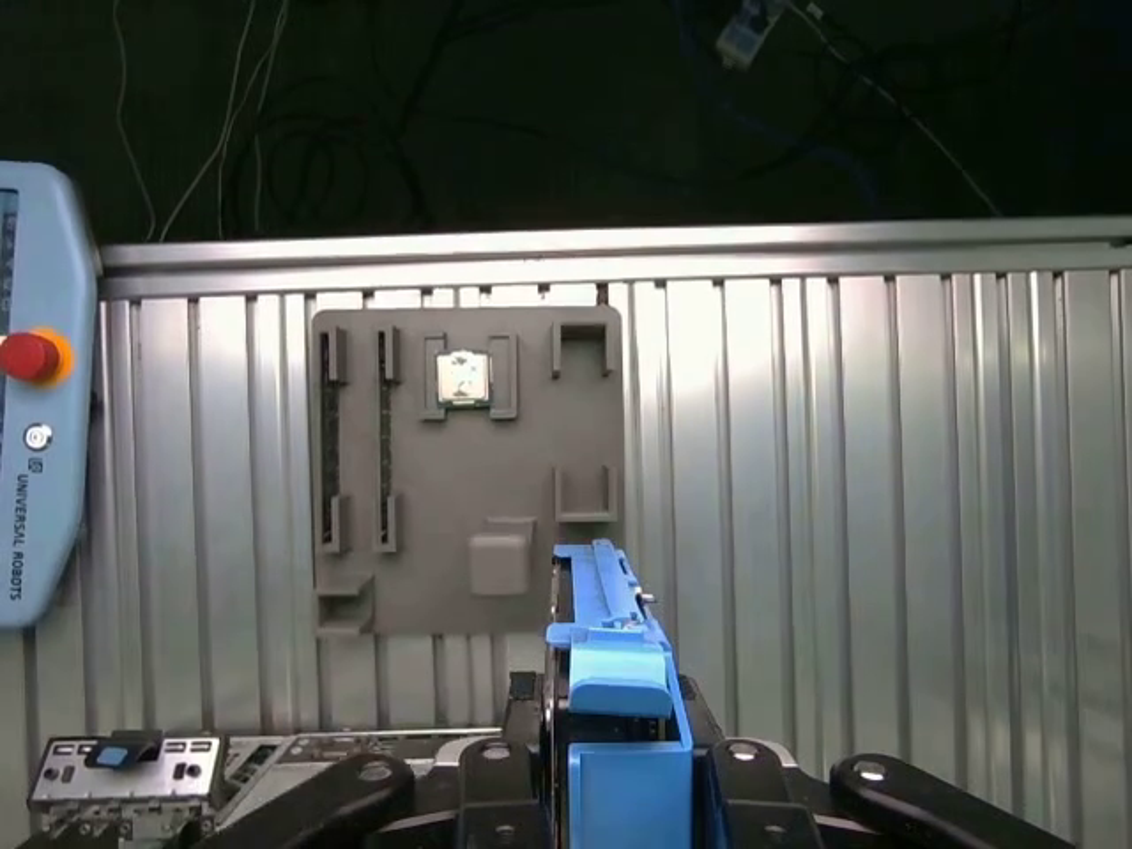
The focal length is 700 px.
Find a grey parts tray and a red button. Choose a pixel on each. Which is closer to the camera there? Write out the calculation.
Grey parts tray: at (469, 425), depth ~ 46.7 cm
Red button: at (29, 354), depth ~ 41.9 cm
Comparison: 41.9 < 46.7
Closer: red button
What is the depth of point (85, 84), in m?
1.314
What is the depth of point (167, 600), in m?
0.475
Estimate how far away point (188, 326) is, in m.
0.473
